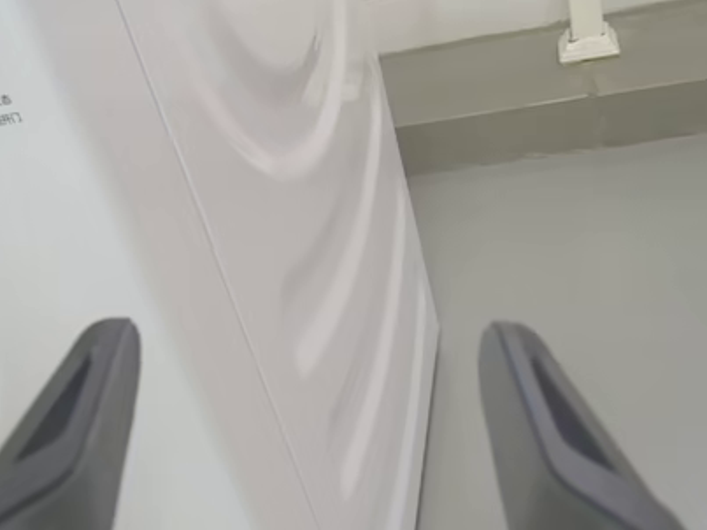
Determine whether the spot at pixel x=688, y=58 is positioned at a distance of less than 2 m from the camera.
Yes
Please determine how far apart the spot at pixel x=549, y=200 and the spot at pixel x=71, y=64 are. (Unit: m)
0.822
What is the distance between the camera and the spot at pixel x=551, y=169? (Unit: m)
1.089
I'm checking: the spot at pixel x=167, y=51 further than 0.2 m from the camera?
Yes
Quick one: depth of the spot at pixel x=549, y=200? (Unit: m)
1.026
which is nearer, the spot at pixel x=560, y=458 or the spot at pixel x=279, y=121
spot at pixel x=560, y=458
How far from the spot at pixel x=560, y=458 is the spot at pixel x=279, y=121? (Unit: m)
0.382
